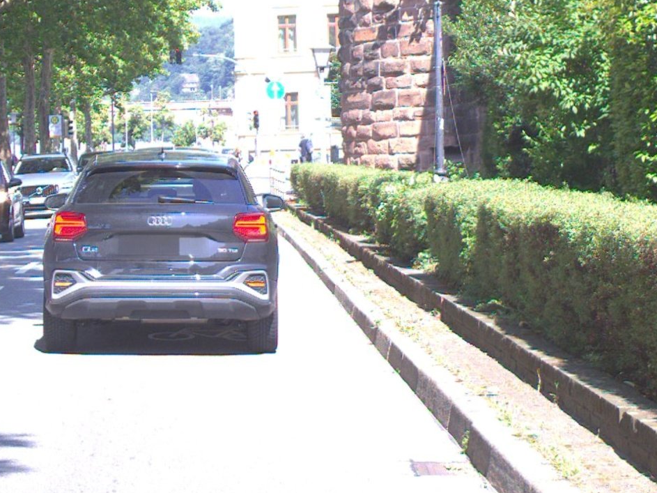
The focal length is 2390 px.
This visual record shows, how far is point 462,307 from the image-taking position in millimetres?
18809

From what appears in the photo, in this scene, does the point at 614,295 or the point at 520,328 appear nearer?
the point at 614,295

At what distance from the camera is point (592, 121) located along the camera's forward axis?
36.8 m

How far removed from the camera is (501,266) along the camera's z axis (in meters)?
17.4

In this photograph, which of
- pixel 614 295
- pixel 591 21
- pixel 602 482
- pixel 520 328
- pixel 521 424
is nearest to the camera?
pixel 602 482

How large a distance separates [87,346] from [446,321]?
288 centimetres

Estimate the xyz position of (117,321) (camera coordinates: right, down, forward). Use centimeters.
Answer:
(-158, 56, 1786)

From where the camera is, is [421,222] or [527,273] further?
[421,222]

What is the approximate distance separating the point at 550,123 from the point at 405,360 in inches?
1107

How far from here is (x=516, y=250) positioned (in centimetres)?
1676

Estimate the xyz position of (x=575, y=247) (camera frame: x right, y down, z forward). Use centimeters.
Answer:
(144, 1, 1394)

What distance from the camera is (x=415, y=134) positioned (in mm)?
63659

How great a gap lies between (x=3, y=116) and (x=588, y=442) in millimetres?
68084

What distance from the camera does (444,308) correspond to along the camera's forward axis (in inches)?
792

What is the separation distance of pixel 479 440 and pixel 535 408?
336mm

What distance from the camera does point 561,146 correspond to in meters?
40.8

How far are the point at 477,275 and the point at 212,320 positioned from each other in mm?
2761

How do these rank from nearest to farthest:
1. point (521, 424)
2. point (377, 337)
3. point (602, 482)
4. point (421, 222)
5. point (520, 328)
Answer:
1. point (602, 482)
2. point (521, 424)
3. point (520, 328)
4. point (377, 337)
5. point (421, 222)

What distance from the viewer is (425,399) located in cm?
1494

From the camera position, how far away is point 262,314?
17150 mm

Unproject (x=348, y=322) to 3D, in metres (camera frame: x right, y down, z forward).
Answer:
(0.17, 0.66, 20.89)

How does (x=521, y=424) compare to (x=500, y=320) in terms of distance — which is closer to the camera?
(x=521, y=424)

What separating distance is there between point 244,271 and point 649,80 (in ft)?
49.2
